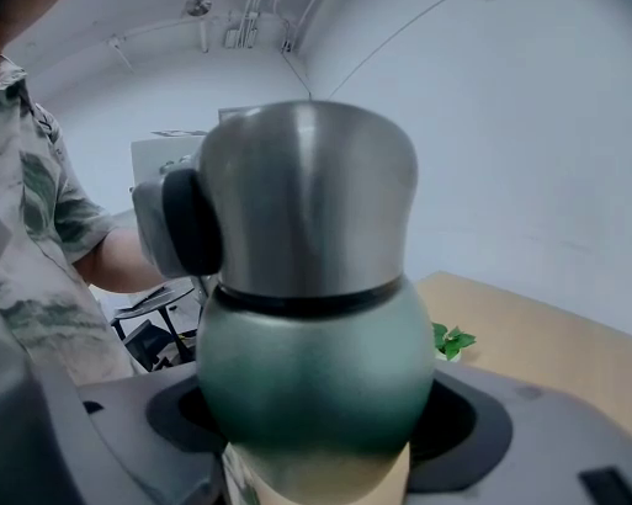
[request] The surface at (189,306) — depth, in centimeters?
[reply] 179.5 cm
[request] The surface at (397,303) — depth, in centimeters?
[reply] 9.1 cm
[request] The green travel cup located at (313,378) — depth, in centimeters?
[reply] 7.3 cm
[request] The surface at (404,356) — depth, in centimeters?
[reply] 8.0 cm
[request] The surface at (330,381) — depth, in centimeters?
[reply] 7.3 cm
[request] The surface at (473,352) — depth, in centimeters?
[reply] 33.8 cm
